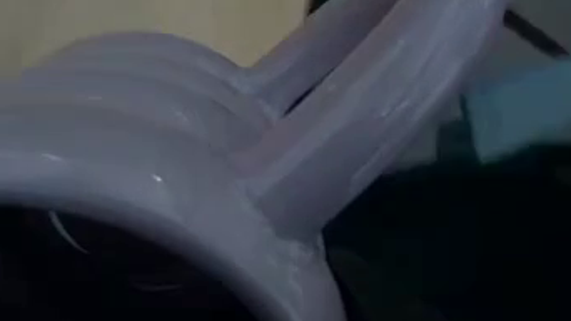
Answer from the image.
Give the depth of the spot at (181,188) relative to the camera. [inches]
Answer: The camera is 2.9 inches from the spot at (181,188).
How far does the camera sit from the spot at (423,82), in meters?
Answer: The depth is 0.086 meters.
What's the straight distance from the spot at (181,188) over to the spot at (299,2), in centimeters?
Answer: About 31.3 centimeters apart.
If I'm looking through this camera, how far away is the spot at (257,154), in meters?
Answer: Approximately 0.083 meters.
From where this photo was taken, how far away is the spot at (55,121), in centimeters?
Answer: I'd say 7.5 centimeters.
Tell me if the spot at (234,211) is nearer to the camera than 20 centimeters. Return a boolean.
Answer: True
